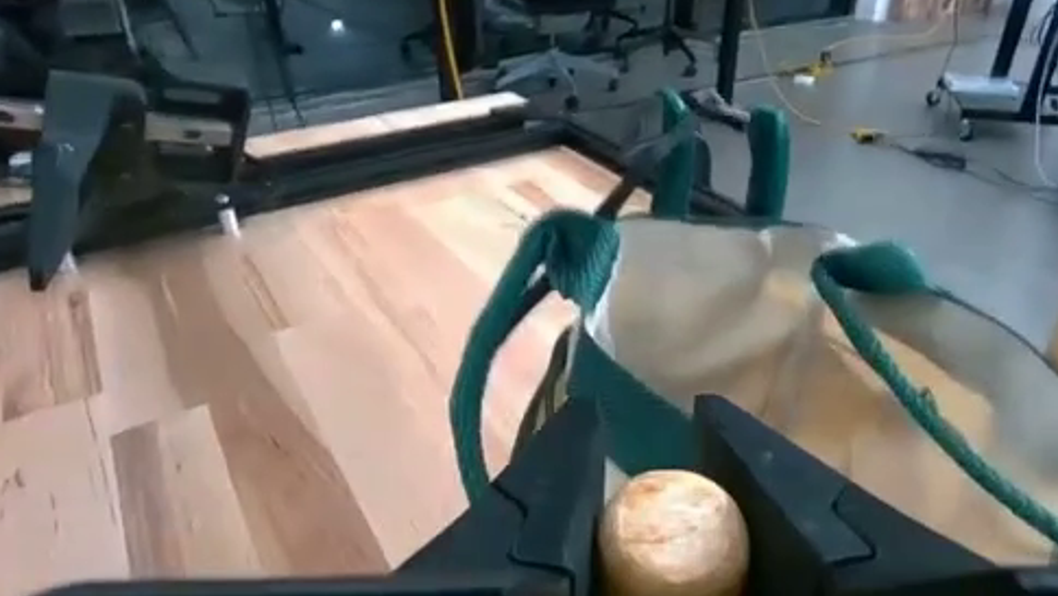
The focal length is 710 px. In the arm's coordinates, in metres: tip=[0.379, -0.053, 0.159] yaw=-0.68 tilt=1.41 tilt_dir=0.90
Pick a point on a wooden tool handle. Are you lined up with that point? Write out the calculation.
Wooden tool handle: pixel (672, 540)
Going straight down, the gripper lands: below the picture
Error right in the picture ~ -0.002 m
Error up in the picture ~ -0.035 m, after correcting for the viewing angle (in raw pixels, the point is above the landing spot)
Picture right, in the arm's axes = (cos(yaw), sin(yaw)) = (cos(-0.68), sin(-0.68)) = (0.778, -0.629)
Picture up, in the arm's axes = (-sin(yaw), cos(yaw)) = (0.629, 0.778)
Move = error right * picture right + error up * picture up = -0.002 * (0.778, -0.629) + (-0.035) * (0.629, 0.778) = (-0.024, -0.026) m
Target = tip + move = (0.379, -0.053) + (-0.024, -0.026) = (0.355, -0.079) m
Distance to move = sqrt((-0.024)**2 + (-0.026)**2) = 0.035 m
Lined up (within 0.02 m)? 0.035 >= 0.02, so no
